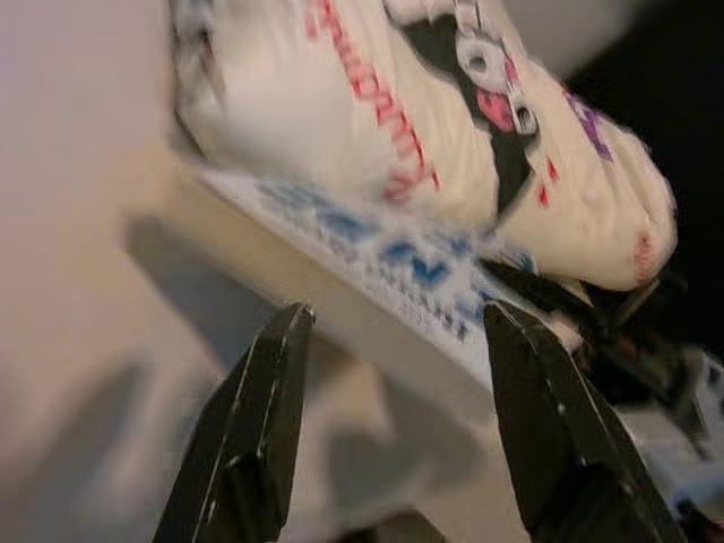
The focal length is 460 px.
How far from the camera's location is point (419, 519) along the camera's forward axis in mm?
275

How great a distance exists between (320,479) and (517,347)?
173 millimetres

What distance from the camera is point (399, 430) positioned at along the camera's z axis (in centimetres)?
27.1

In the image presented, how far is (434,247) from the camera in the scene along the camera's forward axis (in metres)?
0.247

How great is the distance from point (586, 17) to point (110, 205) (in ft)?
3.075

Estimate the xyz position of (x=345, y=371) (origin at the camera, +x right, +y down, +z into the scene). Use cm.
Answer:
(-1.1, 5.7, 26.3)

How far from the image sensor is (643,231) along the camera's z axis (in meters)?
0.548

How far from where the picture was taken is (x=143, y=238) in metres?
0.217

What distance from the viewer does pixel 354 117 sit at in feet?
0.867

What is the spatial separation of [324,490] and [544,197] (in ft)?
1.027

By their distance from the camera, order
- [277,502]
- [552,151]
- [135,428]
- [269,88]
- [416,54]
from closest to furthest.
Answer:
[277,502], [135,428], [269,88], [416,54], [552,151]

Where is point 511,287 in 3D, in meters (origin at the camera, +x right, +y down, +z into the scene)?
(0.087, 0.010, 0.273)

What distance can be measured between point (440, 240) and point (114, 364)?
0.169 meters

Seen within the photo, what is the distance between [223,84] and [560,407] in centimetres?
22.3

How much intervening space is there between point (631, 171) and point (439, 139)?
0.376 m

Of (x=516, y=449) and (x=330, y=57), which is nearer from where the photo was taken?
(x=516, y=449)

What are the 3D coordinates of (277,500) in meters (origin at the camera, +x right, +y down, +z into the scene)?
(-0.015, 0.039, 0.078)

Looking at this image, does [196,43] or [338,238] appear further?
[196,43]

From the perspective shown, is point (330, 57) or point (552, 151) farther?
point (552, 151)

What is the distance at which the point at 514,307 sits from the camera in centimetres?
10.4

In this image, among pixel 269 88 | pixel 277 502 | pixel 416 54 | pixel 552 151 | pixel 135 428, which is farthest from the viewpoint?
pixel 552 151

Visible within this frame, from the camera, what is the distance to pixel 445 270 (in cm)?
23.3

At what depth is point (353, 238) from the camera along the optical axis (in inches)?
8.24
